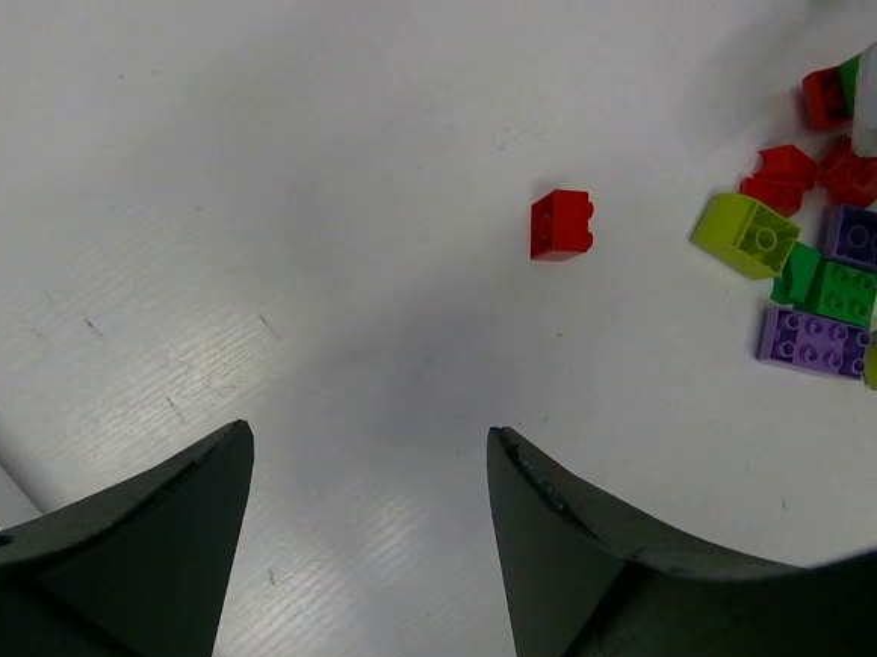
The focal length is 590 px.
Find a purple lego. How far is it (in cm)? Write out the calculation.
Pixel: (805, 340)
Edges: (809, 370), (820, 317)
Size in the image = √((820 − 809)² + (370 − 317)²) = 54 px
Actual size ≈ 3.1 cm
Distance = focal length × actual size / size in the image = 590 × 3.1 / 54 = 33.9 cm
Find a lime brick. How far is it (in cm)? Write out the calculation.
Pixel: (741, 230)
Edges: (703, 214), (788, 257)
Size in the image = √((788 − 703)² + (257 − 214)²) = 95 px
Actual size ≈ 5.2 cm
Distance = focal length × actual size / size in the image = 590 × 5.2 / 95 = 32.3 cm
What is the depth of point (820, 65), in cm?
35.7
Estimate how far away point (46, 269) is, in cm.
29.3
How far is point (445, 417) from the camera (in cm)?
32.5
